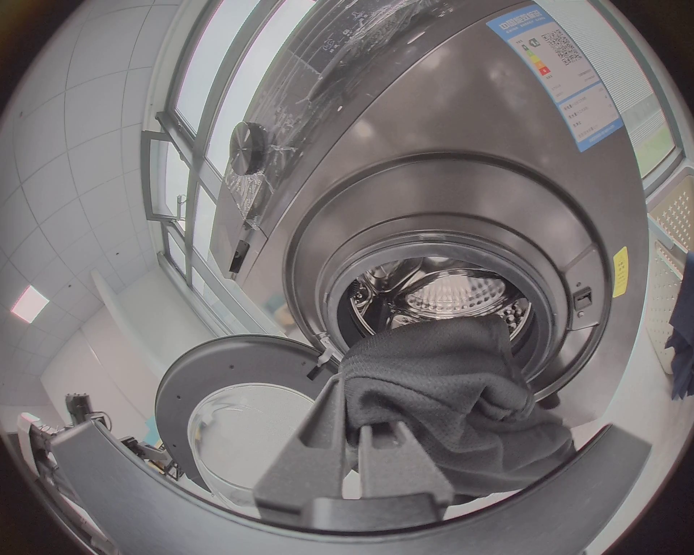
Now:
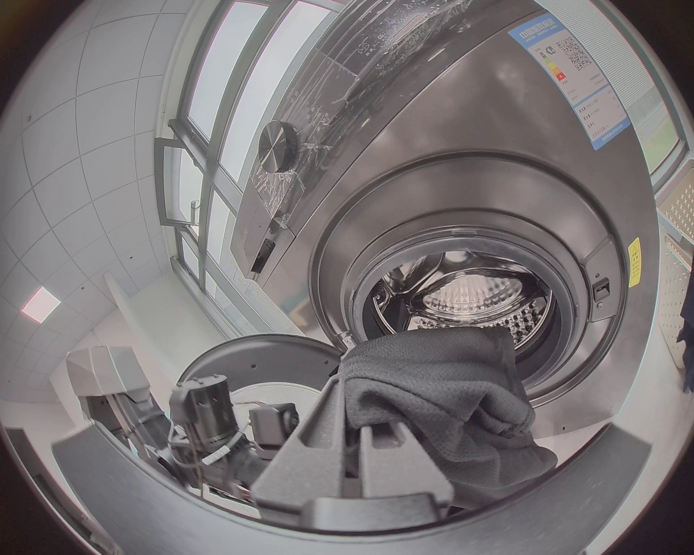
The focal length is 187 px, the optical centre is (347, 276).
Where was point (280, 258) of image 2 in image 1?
[255, 258]
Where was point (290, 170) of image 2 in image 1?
[258, 171]
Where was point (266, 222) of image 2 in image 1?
[239, 223]
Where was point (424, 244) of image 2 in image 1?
[393, 249]
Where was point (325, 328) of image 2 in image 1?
[303, 328]
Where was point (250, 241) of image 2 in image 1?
[227, 241]
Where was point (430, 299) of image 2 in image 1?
[413, 298]
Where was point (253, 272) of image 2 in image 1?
[232, 272]
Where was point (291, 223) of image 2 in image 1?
[262, 224]
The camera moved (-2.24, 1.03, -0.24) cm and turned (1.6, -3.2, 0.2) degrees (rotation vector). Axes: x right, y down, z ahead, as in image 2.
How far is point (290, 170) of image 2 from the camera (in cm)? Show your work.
Match in image 1: (258, 171)
Lens distortion: too large to triangulate
Estimated depth ~ 18.4 cm
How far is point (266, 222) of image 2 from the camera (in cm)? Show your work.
Match in image 1: (239, 223)
Lens distortion: too large to triangulate
Estimated depth ~ 24.7 cm
